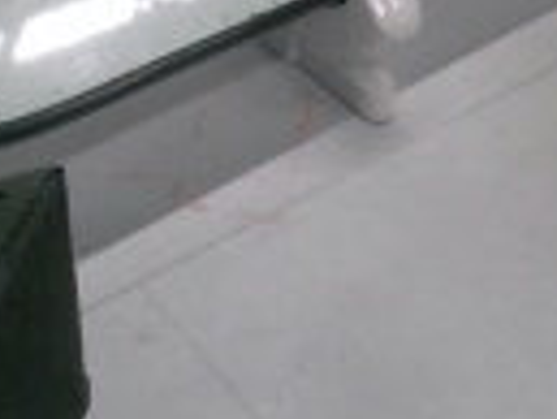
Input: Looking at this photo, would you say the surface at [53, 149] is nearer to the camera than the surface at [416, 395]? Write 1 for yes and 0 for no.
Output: 0
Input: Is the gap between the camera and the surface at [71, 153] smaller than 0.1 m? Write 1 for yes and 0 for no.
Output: 0
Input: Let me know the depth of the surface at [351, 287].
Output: 0.185 m
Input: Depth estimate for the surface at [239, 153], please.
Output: 0.208 m
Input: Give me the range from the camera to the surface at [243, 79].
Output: 0.225 m
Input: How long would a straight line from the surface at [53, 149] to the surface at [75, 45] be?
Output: 0.039 m
